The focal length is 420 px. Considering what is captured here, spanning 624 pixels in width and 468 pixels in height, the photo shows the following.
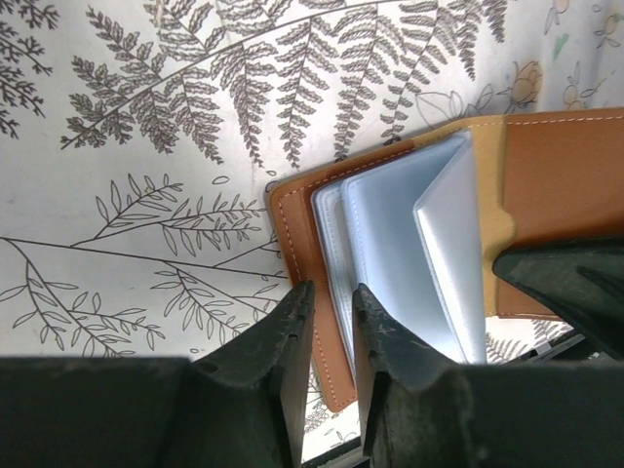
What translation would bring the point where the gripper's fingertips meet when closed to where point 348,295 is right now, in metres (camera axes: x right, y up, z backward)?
(0.007, -0.003, -0.010)

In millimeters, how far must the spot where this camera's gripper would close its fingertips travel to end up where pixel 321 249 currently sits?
15

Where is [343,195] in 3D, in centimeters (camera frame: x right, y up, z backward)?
(1.1, 1.3, -14.1)

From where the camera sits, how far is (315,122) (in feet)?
0.451

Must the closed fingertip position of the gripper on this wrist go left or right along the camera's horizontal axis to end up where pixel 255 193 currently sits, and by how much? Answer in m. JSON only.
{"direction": "left", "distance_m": 0.025}

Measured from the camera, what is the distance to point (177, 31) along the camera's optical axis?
112 millimetres

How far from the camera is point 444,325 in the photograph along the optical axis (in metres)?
0.163

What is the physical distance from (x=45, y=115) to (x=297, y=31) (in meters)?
0.071

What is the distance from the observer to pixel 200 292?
0.456 ft

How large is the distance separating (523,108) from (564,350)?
0.177 metres

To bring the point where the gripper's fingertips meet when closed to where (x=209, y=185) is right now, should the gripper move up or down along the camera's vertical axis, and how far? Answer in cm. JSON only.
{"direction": "up", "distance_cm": 3.5}

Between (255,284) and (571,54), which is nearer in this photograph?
(255,284)

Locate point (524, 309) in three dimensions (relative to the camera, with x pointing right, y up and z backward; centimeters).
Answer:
(10.5, -3.7, -19.9)

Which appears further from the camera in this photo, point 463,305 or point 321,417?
point 321,417

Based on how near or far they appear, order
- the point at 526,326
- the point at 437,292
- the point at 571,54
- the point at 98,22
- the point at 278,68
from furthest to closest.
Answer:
the point at 526,326
the point at 571,54
the point at 437,292
the point at 278,68
the point at 98,22

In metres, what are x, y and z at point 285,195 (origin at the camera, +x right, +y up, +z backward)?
(-0.009, 0.013, -0.138)

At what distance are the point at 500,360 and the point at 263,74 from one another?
204 millimetres

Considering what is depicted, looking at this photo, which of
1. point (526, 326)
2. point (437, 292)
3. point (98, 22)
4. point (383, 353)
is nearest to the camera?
point (383, 353)

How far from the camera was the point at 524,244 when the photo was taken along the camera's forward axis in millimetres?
183

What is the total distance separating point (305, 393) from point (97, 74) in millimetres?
99

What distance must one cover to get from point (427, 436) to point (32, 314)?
0.117 m

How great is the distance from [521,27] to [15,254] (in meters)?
0.190

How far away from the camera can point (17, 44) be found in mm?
100

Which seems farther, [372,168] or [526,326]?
[526,326]

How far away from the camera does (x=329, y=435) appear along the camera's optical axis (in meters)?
0.188

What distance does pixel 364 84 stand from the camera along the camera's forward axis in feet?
0.461

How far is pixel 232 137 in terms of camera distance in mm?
127
